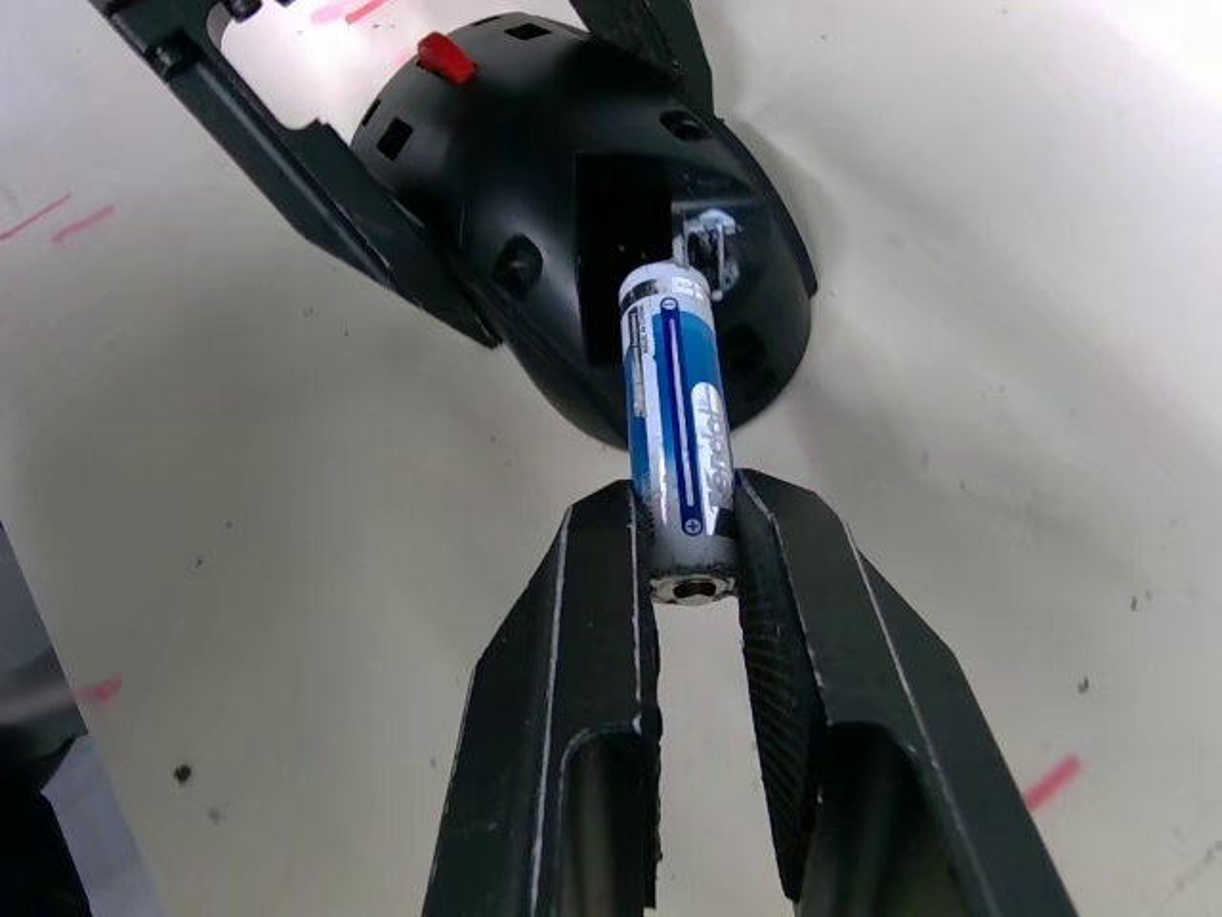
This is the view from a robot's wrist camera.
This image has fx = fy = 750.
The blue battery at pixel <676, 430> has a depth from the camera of 10 centimeters.
